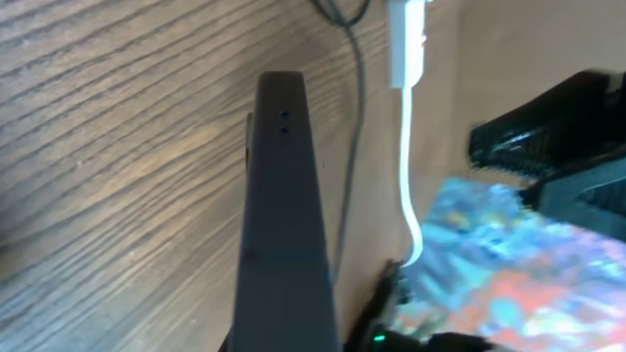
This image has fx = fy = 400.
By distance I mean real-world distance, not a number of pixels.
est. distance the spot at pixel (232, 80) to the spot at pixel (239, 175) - 0.064 metres
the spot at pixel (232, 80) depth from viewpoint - 0.252 metres
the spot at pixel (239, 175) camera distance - 0.272 metres
